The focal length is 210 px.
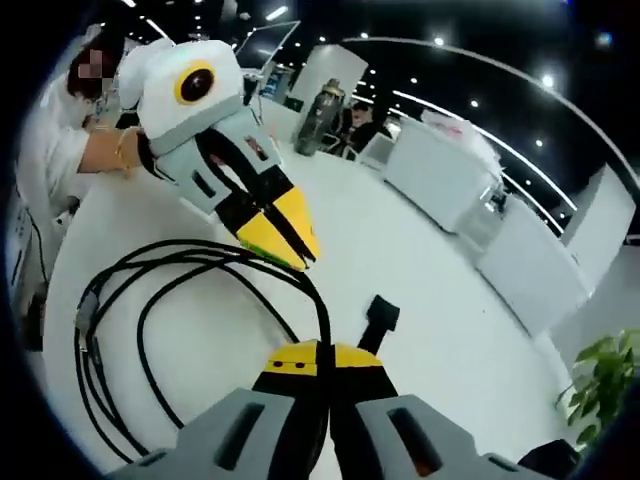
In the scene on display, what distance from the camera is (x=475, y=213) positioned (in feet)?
2.133

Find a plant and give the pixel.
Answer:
(606,386)

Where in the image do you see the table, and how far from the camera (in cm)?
(430, 290), 30.3 cm

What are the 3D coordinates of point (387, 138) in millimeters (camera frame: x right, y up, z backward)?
(615, 1118, -2079)

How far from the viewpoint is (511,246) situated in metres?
0.426

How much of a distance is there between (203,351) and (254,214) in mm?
98

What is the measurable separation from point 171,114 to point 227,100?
0.132 feet

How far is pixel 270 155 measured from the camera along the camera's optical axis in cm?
13.7

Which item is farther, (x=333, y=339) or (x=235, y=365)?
(x=333, y=339)

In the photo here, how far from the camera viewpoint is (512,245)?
1.392 ft

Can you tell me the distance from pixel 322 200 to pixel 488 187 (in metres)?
0.557

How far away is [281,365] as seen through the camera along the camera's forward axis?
7.6cm

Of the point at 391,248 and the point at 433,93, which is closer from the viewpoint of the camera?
the point at 391,248

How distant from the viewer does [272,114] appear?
1.872 meters

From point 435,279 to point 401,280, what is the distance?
0.102 m

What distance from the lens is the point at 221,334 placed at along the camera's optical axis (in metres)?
0.123

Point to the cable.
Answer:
[139, 320]

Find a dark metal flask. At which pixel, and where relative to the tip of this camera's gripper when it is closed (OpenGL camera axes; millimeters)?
[325,115], offset (-28, 406, -394)

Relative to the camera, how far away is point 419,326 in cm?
22.3

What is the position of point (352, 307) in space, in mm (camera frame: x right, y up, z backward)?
(21, -68, -206)

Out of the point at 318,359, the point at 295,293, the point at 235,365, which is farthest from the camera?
the point at 295,293
